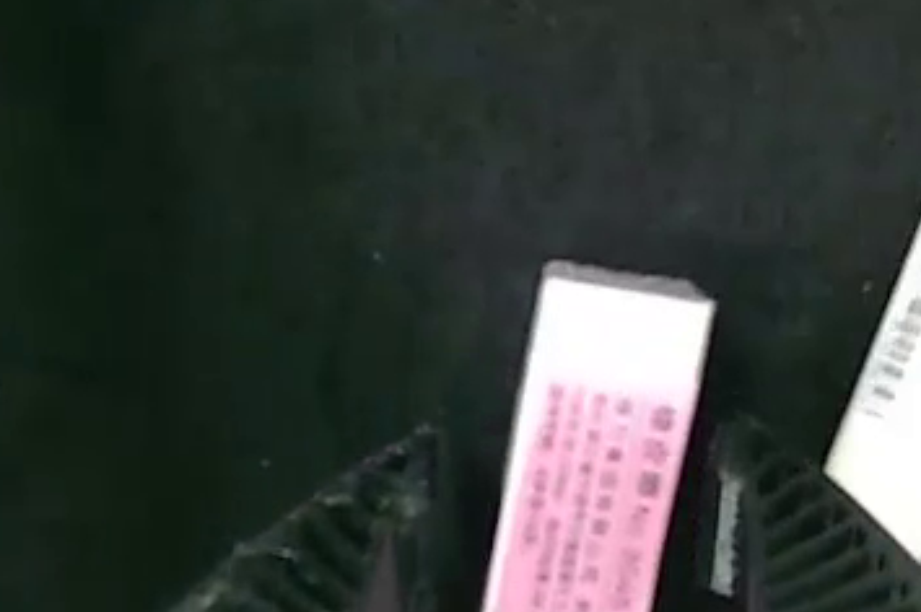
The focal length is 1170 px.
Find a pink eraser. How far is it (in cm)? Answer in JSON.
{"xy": [618, 343], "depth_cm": 11.0}
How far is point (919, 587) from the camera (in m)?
0.103
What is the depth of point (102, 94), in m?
0.125
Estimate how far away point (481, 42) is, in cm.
12.3
